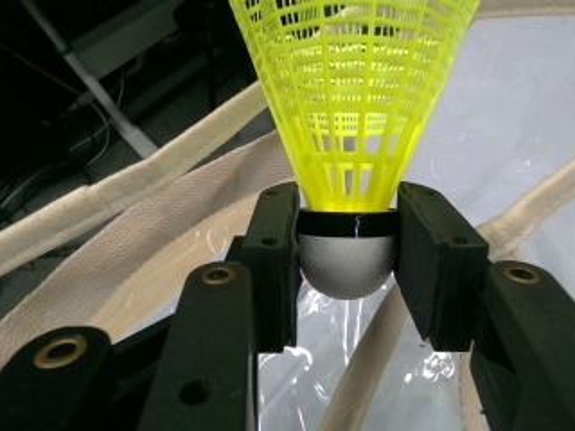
How far apart, point to point, are the spot at (412, 58) and the yellow shuttlecock at (349, 115)?
Roughly 0.019 meters.
Can you tell how far the spot at (151, 119) is from the camera?
Roughly 1.538 meters.
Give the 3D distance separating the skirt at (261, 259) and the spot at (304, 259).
Skirt not visible.
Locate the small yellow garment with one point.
Not in this picture.
Say the depth of the spot at (144, 87).
Roughly 1.688 meters.
